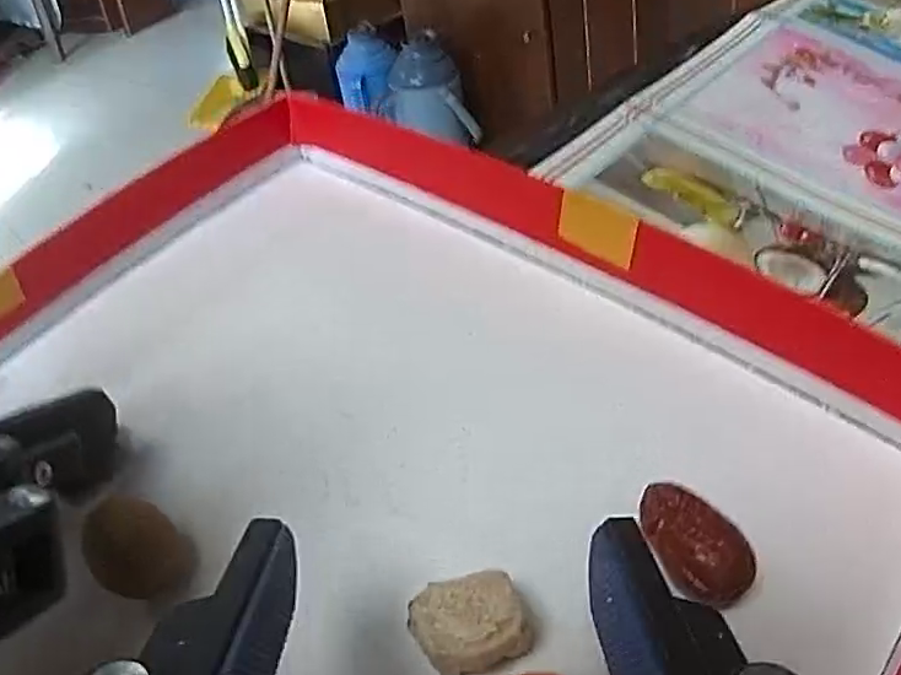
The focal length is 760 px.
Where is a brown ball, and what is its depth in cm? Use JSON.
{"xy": [136, 550], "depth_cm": 14.8}
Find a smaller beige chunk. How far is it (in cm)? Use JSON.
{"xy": [470, 622], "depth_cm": 13.6}
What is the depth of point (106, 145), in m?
2.235
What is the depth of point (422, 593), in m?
0.141
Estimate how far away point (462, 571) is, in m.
0.159
